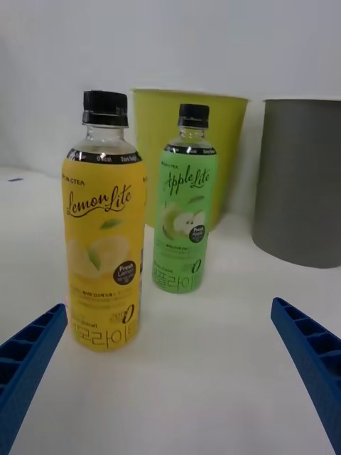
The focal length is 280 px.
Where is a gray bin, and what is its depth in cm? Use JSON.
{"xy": [298, 197], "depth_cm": 39.4}
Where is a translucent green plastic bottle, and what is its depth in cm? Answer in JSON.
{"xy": [188, 169], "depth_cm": 27.2}
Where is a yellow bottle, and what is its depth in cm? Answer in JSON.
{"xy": [103, 187], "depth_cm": 18.4}
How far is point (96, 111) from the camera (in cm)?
18.2
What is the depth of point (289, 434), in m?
0.193
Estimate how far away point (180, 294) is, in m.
0.333
